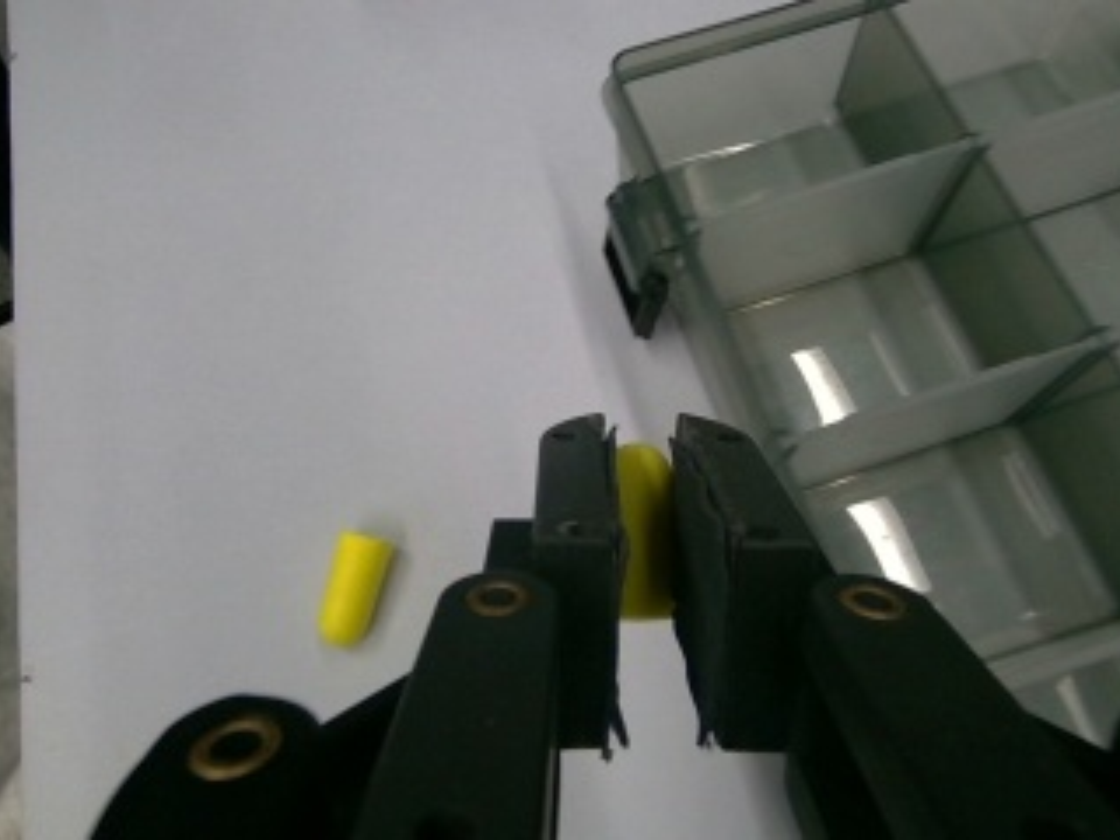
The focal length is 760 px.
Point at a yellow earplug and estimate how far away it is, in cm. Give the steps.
Pixel: (645, 526)
Endpoints: (643, 442), (647, 617)
Span in the image = √((647 − 643)² + (617 − 442)²) = 175 px
Actual span ≈ 2.1 cm
Distance from the camera = focal length × actual span ÷ span in the image = 760 × 2.1 ÷ 175 = 9.1 cm
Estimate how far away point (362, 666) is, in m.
0.169
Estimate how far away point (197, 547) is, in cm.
18.3
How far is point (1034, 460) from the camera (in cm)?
17.0
